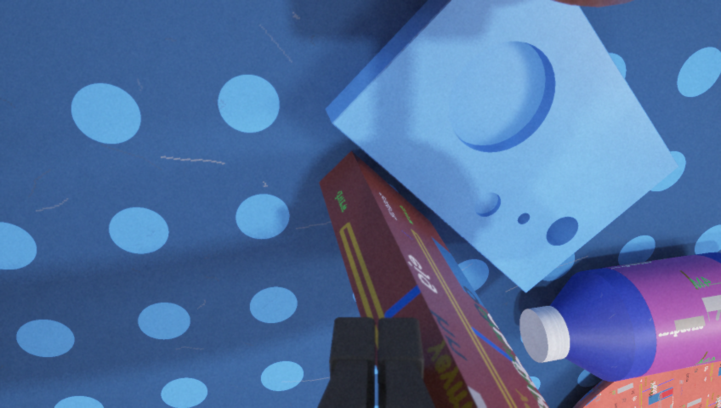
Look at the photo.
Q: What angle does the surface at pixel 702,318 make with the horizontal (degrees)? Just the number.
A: 39
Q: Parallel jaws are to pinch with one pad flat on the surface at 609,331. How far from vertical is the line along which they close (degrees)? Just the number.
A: 51
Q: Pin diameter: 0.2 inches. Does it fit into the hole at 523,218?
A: Yes.
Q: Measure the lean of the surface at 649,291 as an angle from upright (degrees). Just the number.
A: 18
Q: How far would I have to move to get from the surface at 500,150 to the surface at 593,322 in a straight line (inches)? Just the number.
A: 4.5
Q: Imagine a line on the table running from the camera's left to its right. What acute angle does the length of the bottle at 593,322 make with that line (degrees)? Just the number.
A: 0
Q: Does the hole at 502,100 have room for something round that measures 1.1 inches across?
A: Yes.
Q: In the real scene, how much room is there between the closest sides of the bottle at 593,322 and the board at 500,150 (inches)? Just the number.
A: 0.4
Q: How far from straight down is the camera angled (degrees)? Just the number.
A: 33
